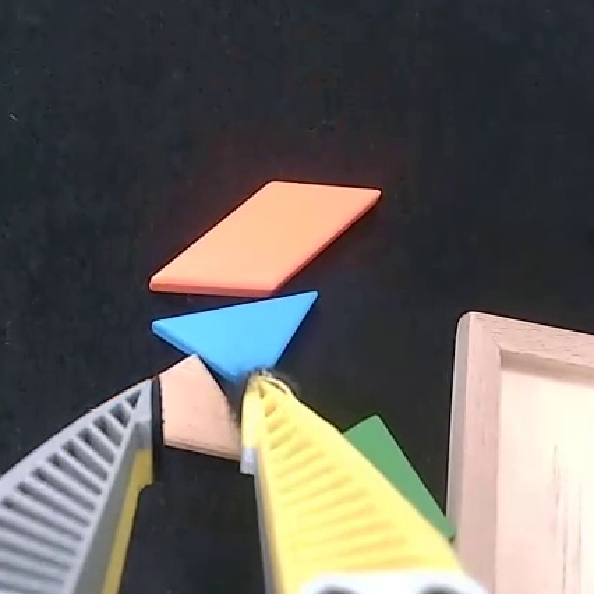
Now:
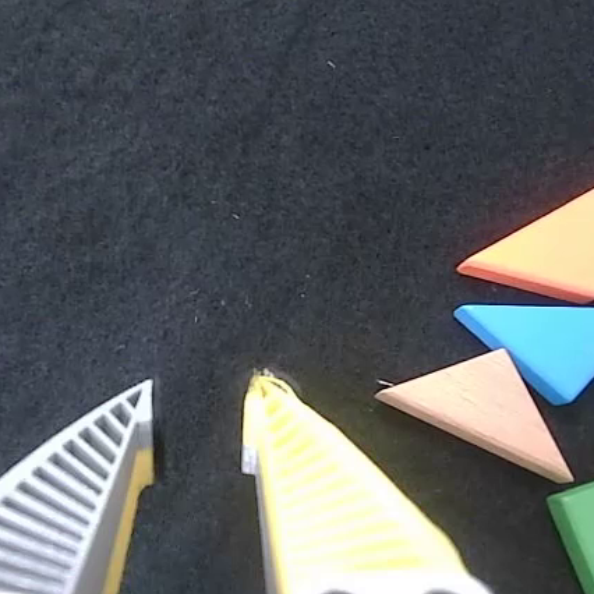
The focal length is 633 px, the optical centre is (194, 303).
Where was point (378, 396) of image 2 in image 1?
hidden
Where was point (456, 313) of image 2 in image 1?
[153, 328]
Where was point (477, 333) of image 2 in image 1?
[174, 344]
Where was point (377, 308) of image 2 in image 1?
[81, 340]
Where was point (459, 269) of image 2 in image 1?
[150, 287]
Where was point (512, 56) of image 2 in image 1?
[179, 85]
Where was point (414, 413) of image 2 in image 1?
hidden
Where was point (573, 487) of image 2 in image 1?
hidden
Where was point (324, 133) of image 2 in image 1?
[12, 182]
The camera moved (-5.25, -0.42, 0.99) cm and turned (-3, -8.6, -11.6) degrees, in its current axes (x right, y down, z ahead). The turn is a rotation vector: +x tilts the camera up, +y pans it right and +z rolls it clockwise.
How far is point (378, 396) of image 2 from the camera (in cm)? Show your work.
Match in image 1: hidden, so can't triangulate
Depth ~ 15.6 cm
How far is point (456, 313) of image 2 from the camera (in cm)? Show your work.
Match in image 1: (153, 328)
Lens distortion: small
With the camera's turn undone = (153, 328) rotated by (3, 8.6, 11.6) degrees = (247, 296)
Parallax in x = 247 - 456 = -209 px
Pixels from centre = 247 - 194 = 53 px
Depth = (focal length * move right - pixels from centre * move ahead) / parallax = (633 * (-5.25) - 53 * 0.99) / (-209) = (-3323.25 - 52.47) / (-209) = -3375.72 / (-209) = 16.2 cm
